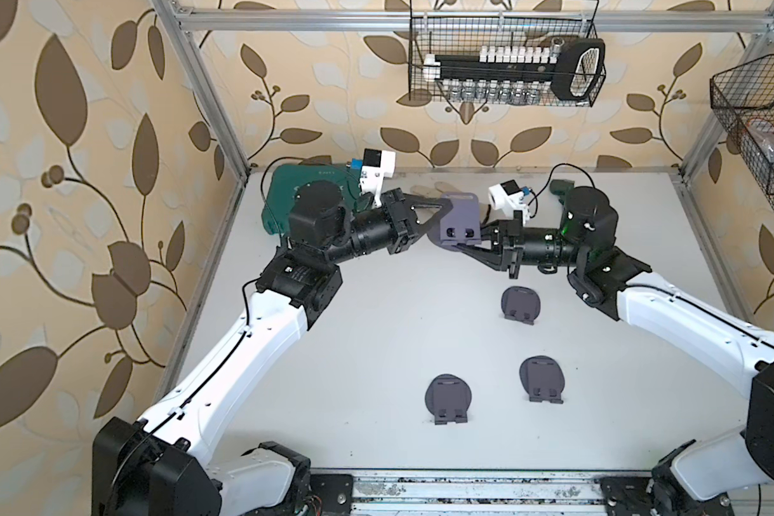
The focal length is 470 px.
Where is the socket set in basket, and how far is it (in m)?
(571, 68), 0.840 m
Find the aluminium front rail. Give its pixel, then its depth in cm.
(377, 504), 77.1 cm
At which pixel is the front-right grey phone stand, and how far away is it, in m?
(541, 377), 0.880 m
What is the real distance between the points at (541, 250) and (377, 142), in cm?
64.8
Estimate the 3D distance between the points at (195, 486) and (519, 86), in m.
0.76
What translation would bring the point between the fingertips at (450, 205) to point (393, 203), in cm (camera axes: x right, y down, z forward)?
-7.6, -0.2, -6.9
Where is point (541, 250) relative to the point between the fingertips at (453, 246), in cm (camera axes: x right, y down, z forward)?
12.4, 0.3, -3.8
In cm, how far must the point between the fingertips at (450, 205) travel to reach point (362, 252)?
14.7
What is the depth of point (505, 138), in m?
1.19
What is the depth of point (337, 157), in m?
1.23
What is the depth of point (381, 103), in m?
1.10
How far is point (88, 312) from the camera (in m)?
0.74
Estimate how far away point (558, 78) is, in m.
0.86
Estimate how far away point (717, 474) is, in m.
0.57
